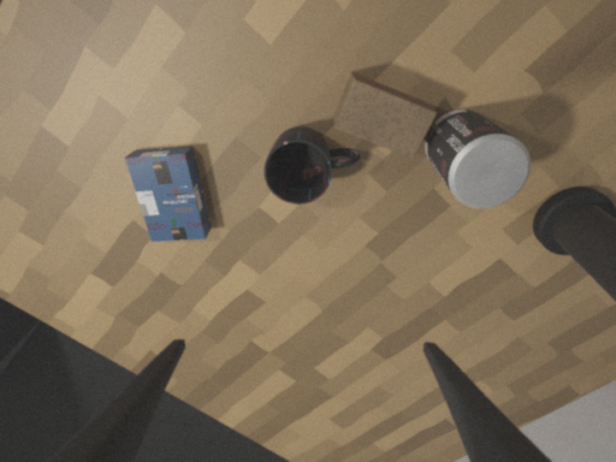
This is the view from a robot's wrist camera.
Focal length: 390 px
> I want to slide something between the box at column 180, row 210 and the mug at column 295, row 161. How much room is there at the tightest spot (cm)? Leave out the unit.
9.4
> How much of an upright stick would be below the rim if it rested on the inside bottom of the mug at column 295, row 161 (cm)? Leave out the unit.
6.2
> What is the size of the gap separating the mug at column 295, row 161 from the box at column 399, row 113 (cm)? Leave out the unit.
1.9
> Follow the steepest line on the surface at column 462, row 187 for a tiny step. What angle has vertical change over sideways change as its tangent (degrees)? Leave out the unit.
0
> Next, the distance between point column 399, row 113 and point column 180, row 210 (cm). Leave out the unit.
28.3
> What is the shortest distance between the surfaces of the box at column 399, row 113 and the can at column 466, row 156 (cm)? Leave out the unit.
1.9
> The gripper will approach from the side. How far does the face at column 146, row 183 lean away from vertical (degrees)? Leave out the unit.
90
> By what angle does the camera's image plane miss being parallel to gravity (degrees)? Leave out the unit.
61
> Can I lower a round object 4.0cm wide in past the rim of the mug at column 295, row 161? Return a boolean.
True
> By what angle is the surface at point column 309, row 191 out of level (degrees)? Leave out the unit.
89
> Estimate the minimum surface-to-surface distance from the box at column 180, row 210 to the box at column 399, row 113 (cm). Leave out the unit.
17.3
